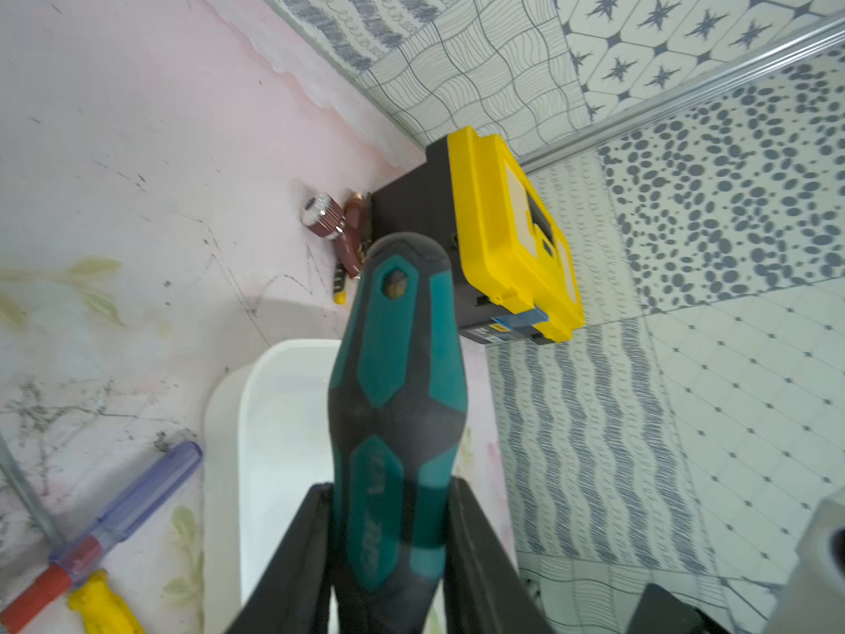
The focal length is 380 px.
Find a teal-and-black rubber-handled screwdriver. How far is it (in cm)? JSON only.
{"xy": [398, 386], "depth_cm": 7.5}
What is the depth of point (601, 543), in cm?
62.4
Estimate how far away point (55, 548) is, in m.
0.20
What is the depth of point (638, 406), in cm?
62.8
